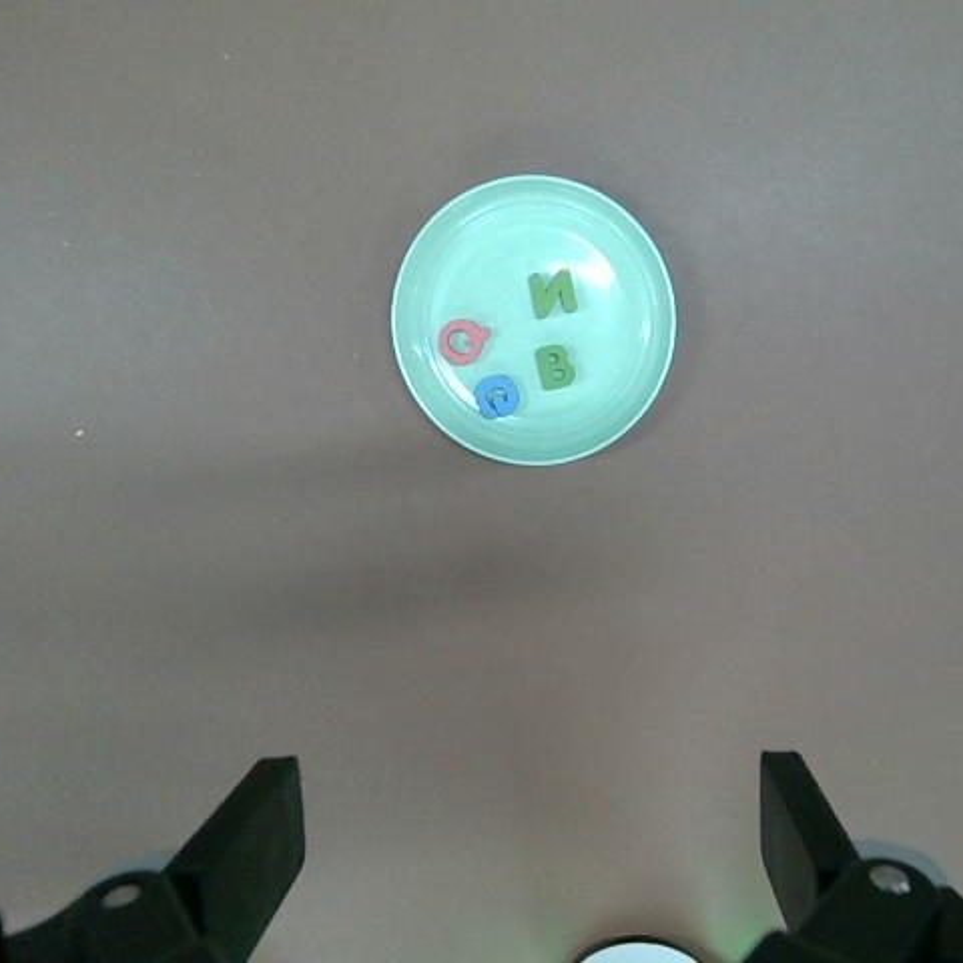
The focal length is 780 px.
Give the straight-line distance between the mint green plate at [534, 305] and the tool tip.
a) 43.3 centimeters b) 25.6 centimeters
a
